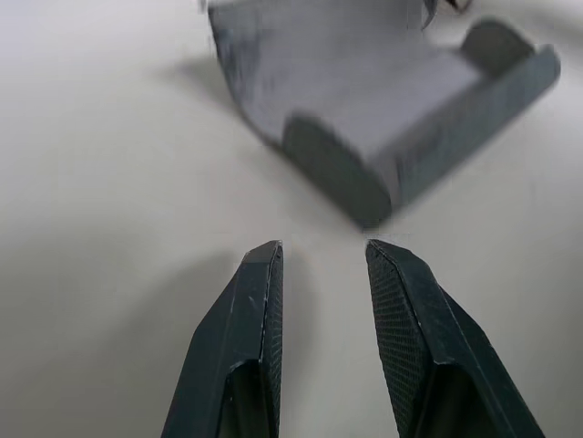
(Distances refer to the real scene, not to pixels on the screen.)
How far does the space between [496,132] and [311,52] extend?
0.095m

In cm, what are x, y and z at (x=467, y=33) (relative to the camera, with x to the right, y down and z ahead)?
(10.1, -10.8, 20.4)

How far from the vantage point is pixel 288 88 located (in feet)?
0.572

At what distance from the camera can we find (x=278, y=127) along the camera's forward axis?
159mm

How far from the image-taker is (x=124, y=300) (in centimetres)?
10.3

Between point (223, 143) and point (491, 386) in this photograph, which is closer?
point (491, 386)

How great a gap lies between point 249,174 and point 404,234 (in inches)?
2.57

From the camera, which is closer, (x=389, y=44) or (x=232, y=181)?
(x=232, y=181)

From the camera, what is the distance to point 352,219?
13.8 cm

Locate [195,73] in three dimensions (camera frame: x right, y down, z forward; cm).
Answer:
(-4.6, -7.1, 17.2)

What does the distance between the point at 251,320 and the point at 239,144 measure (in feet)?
0.327

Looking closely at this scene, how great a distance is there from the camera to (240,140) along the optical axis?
0.502 feet

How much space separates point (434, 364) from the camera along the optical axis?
5.9 cm

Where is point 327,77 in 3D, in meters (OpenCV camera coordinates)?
(0.019, -0.074, 0.185)

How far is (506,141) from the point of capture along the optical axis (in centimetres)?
18.3

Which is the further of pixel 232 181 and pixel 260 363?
pixel 232 181

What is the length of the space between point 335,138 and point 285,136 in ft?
0.083

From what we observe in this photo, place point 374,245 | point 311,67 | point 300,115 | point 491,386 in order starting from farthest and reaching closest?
point 311,67
point 300,115
point 374,245
point 491,386

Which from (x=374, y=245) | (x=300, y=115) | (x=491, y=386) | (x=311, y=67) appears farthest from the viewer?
(x=311, y=67)

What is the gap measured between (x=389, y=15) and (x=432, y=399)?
0.211 meters

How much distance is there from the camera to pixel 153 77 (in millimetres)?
165

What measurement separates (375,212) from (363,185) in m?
0.010

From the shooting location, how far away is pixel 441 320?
0.215 ft
